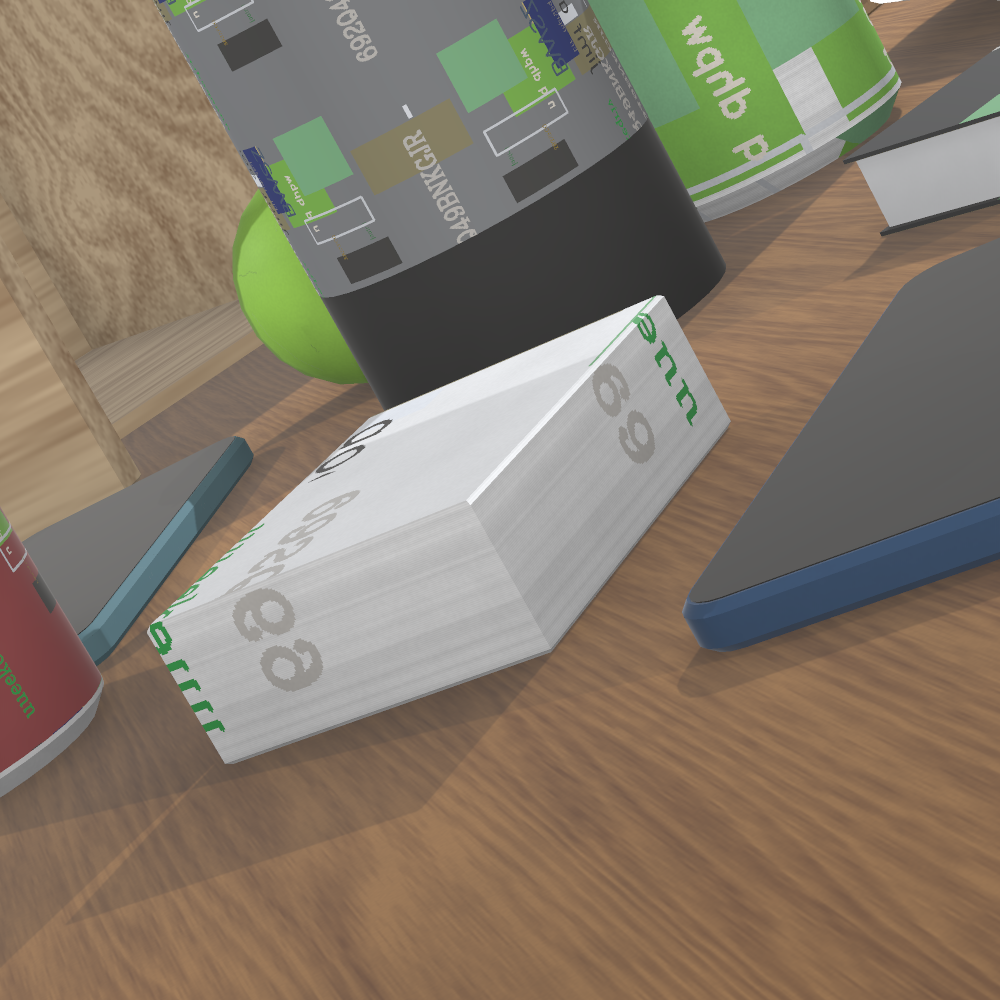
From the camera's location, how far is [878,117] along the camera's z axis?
0.722 metres

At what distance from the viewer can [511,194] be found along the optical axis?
61.9 centimetres

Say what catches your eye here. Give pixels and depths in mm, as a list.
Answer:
- phone [133,542]: 680 mm

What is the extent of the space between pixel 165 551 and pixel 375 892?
0.949 ft

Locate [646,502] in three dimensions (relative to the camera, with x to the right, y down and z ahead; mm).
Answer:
(25, 0, 486)

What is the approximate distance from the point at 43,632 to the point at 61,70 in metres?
0.539

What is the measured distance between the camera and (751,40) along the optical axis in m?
0.703

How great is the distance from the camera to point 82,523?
0.745 meters

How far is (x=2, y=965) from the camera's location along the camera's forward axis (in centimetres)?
44.4

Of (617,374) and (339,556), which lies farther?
(617,374)

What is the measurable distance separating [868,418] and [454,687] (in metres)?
0.080

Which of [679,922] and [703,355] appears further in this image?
[703,355]

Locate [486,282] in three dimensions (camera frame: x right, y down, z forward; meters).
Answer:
(-0.003, -0.048, 0.623)

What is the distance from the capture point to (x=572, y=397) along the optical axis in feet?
1.565

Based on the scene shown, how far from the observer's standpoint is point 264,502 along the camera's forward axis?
68.8 centimetres

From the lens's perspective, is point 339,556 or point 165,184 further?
point 165,184

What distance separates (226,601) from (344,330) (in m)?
0.195

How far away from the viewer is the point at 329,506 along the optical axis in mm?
492
